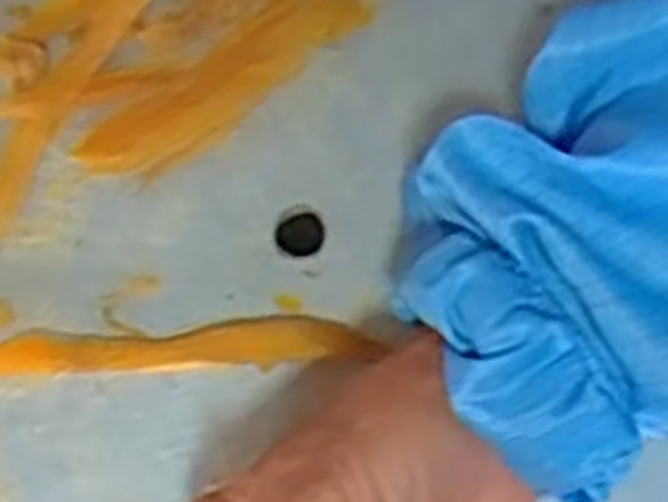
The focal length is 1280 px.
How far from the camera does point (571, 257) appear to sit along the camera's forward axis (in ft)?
0.98

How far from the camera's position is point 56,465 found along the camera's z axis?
1.196ft

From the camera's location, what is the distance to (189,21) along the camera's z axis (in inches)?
15.21

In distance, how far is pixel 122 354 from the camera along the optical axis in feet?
1.20

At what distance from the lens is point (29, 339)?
362 millimetres

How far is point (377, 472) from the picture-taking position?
0.29 meters

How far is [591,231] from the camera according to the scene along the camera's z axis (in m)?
0.31

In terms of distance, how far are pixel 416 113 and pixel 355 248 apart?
46 millimetres

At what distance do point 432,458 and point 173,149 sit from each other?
13.2 cm

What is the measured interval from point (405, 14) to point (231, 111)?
0.207ft

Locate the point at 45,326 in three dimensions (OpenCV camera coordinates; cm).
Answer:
(-8.4, 2.2, 37.3)

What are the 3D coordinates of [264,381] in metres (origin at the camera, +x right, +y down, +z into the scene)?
(-0.020, 0.037, 0.365)

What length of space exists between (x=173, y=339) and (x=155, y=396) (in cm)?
1.7

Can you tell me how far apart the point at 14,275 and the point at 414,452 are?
0.14 meters

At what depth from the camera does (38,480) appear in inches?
14.32

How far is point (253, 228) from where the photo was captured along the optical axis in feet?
1.25

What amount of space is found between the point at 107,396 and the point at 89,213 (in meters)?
0.05

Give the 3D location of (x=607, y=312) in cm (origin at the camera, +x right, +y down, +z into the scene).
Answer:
(6.4, 1.5, 29.8)
